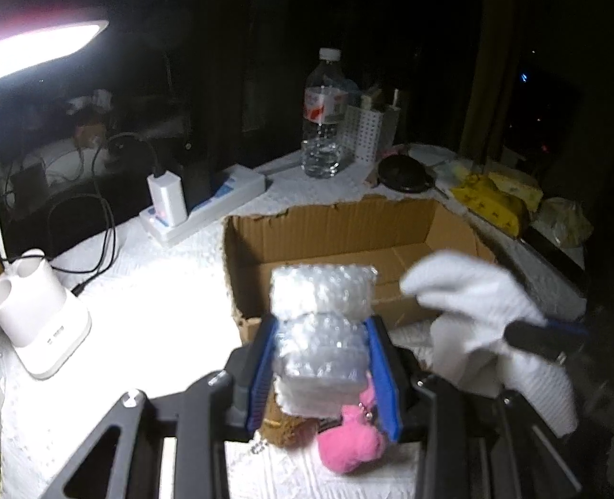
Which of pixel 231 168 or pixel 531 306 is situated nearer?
pixel 531 306

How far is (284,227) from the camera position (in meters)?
0.299

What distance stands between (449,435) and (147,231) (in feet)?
1.288

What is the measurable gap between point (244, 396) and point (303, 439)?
0.155 metres

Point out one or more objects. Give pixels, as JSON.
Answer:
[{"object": "clear bubble-wrap wad", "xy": [322, 320]}]

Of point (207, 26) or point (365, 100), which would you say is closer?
point (207, 26)

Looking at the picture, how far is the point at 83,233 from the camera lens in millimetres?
314

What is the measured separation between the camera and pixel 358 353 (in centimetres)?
9.6

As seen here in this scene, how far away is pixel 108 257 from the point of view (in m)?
0.304

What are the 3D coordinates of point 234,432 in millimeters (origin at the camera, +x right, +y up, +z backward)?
(-20, -48, -64)

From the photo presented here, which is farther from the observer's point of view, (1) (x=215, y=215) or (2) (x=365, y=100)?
(2) (x=365, y=100)

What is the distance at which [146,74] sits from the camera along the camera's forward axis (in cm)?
31.7

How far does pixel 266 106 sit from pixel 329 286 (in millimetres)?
480

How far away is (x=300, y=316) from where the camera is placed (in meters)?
0.108

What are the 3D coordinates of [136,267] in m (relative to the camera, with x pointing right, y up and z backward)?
(-0.201, -0.021, -0.302)

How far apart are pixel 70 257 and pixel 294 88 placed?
0.485m

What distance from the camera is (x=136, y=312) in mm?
256

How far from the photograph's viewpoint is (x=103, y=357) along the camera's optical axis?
0.210 metres
